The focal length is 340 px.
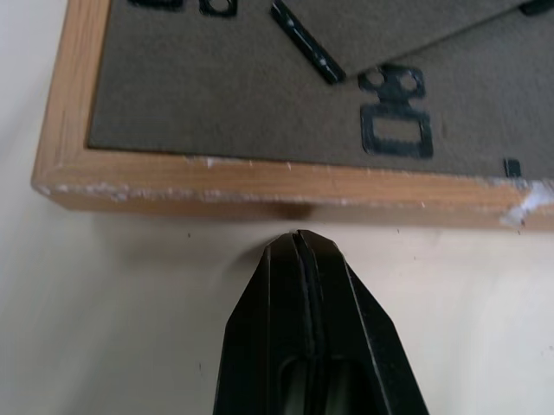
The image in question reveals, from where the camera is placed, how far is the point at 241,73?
0.089m

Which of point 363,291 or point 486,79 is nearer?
point 363,291

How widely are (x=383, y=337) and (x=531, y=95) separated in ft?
0.298

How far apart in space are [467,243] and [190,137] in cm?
9.4

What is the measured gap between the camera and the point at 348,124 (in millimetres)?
90

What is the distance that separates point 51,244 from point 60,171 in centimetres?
3.6

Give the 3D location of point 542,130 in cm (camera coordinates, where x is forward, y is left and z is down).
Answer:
(9.8, -7.8, -2.2)

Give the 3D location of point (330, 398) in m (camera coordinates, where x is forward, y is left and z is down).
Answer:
(0.058, -0.010, 0.033)

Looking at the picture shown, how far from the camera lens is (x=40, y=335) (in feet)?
0.307

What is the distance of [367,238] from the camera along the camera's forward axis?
106 mm

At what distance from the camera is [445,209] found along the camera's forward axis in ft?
0.302

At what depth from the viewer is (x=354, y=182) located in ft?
0.280

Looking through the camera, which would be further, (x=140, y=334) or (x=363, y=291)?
(x=140, y=334)

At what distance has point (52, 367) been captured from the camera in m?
0.092

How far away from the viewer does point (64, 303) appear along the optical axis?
9.6 cm

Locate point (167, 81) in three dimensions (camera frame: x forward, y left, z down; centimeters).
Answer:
(8.4, 2.6, -3.1)

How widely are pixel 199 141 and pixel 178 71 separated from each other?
0.020 metres

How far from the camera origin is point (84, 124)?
0.252 ft

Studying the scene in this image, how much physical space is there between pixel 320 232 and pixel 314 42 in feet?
0.173

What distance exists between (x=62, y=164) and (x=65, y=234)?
34 mm
